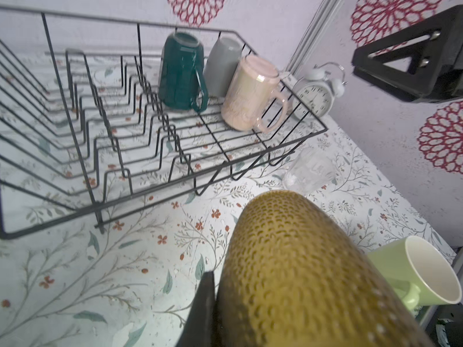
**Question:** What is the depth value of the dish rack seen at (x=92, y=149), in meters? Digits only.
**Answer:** 0.304

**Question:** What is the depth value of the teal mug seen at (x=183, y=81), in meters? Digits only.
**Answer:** 0.350

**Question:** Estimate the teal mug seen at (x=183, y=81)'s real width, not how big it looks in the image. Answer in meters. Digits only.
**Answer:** 0.078

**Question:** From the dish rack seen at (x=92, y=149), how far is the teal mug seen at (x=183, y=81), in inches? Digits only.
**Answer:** 7.2

